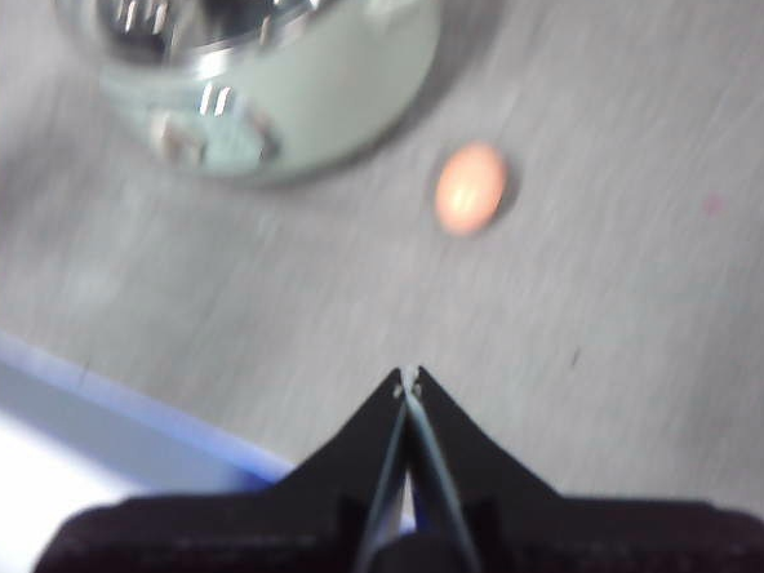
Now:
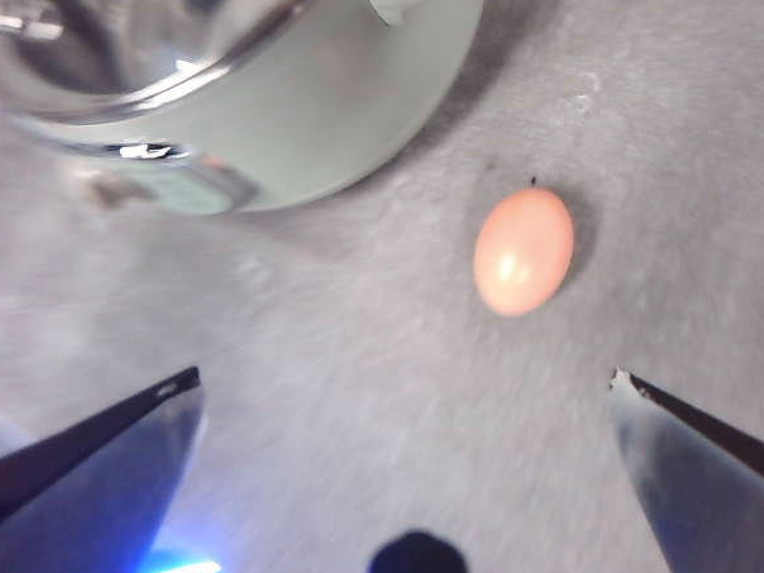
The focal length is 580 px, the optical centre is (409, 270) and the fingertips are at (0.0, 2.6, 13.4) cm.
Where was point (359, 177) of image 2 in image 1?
[354, 146]
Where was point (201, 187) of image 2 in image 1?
[243, 135]
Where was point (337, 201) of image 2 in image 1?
[334, 174]
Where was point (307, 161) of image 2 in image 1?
[325, 123]
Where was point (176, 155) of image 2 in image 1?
[236, 102]
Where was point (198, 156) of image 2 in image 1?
[250, 105]
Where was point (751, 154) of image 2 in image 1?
[615, 133]
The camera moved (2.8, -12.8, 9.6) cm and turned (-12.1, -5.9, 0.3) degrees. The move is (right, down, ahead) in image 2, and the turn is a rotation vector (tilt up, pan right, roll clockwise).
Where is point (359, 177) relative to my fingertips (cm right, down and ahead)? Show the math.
Same point in image 1: (354, 146)
Lens distortion: small
Corrected for the turn = (354, 146) rotated by (12.1, 5.9, -0.3) degrees = (411, 11)
Shift in y = 11 − 177 = -166 px
Pixels from centre = 11 − 270 = -259 px
Depth = (focal length × move down − pixels from centre × move ahead) ÷ shift = (580 × (-12.8) − (-259) × 9.6) ÷ (-166) = (-7424 − (-2486.4)) ÷ (-166) = -4937.6 ÷ (-166) = 29.7 cm
Right of the camera = (x − centre x) × depth ÷ focal length = (359 − 409) × 29.7 ÷ 580 = -2.6 cm
Down from the camera = (y − centre y) × depth ÷ focal length = (177 − 270) × 29.7 ÷ 580 = -4.8 cm
From the fingertips = (right, down, depth) − fingertips = (-2.6, -4.8, 29.7) − (0.0, 2.6, 13.4) = (-2.6, -7.4, 16.3) cm
Between the fingers? no
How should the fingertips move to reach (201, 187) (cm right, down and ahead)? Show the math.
Same point in image 1: (243, 135)
Lens distortion: small
Corrected for the turn = (243, 135) rotated by (12.1, 5.9, -0.3) degrees = (295, 3)
Shift in y = 3 − 187 = -184 px
Pixels from centre = 3 − 270 = -267 px
Depth = (focal length × move down − pixels from centre × move ahead) ÷ shift = (580 × (-12.8) − (-267) × 9.6) ÷ (-184) = (-7424 − (-2563.2)) ÷ (-184) = -4860.8 ÷ (-184) = 26.4 cm
Right of the camera = (x − centre x) × depth ÷ focal length = (201 − 409) × 26.4 ÷ 580 = -9.5 cm
Down from the camera = (y − centre y) × depth ÷ focal length = (187 − 270) × 26.4 ÷ 580 = -3.8 cm
From the fingertips = (right, down, depth) − fingertips = (-9.5, -3.8, 26.4) − (0.0, 2.6, 13.4) = (-9.5, -6.4, 13.0) cm
Between the fingers? no
